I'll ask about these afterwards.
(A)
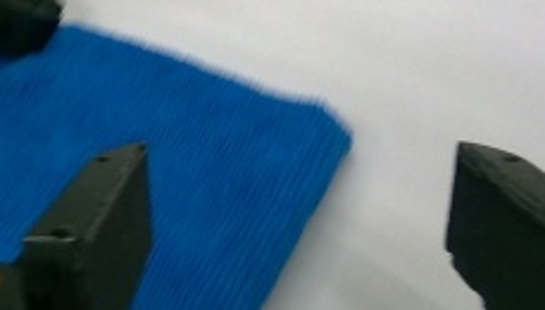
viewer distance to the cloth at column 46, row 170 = 7 inches
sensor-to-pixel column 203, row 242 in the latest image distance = 6 inches
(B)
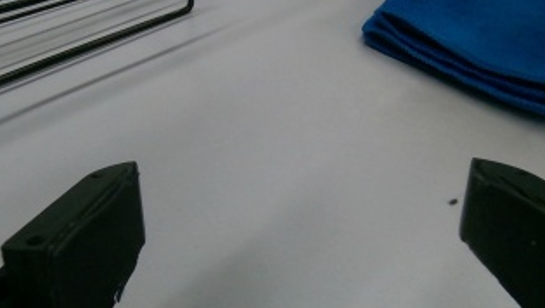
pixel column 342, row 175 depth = 7 inches
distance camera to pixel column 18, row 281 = 2 inches
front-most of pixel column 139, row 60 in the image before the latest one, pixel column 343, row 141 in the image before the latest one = pixel column 343, row 141 in the image before the latest one
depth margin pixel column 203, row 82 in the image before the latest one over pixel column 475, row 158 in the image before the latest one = 3 inches
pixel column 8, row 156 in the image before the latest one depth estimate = 7 inches
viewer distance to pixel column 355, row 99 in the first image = 7 inches
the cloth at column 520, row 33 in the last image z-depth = 10 inches
